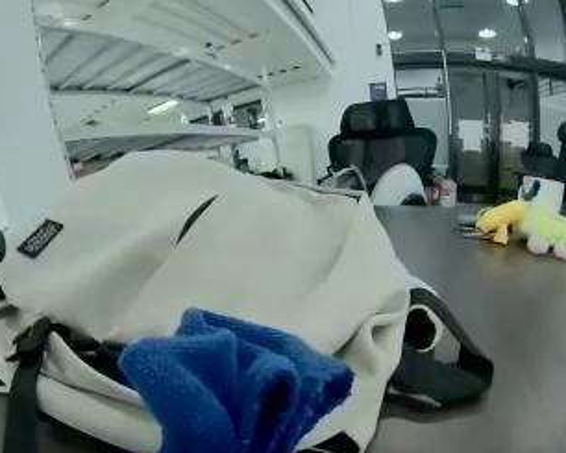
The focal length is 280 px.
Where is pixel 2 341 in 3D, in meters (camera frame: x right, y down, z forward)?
(-0.227, 0.074, 0.145)

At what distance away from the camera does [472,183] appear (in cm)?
501.1

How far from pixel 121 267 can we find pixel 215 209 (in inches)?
3.37

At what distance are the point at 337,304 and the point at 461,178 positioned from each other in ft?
19.600

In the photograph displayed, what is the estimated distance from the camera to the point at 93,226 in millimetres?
218

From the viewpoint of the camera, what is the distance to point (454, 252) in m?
0.372

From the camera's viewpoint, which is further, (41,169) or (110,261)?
(41,169)

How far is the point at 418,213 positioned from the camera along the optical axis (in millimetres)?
618

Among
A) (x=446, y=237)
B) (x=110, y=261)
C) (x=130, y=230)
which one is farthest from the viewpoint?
(x=446, y=237)

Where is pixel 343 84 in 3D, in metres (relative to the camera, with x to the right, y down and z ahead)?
(1.098, -2.591, 5.200)

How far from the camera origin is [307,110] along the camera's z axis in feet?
18.105

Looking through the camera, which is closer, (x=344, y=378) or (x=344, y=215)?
(x=344, y=378)

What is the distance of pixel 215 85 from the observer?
2148 mm

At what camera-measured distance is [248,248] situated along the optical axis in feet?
0.673

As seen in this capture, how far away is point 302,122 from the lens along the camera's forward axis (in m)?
5.609

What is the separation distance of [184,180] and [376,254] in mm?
204

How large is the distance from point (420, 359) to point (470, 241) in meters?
0.341
